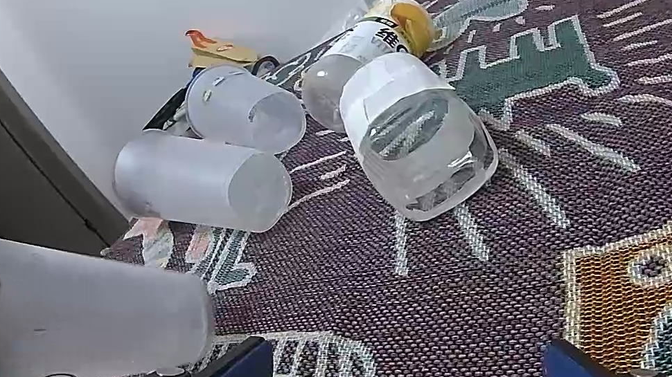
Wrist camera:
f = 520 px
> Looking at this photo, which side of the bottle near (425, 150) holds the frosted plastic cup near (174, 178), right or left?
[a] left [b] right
a
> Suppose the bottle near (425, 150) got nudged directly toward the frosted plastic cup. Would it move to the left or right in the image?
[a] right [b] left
b
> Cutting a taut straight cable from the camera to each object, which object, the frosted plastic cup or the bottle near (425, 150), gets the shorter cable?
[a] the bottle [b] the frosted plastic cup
a
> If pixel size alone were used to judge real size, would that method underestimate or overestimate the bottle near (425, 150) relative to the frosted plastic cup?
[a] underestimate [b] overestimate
b
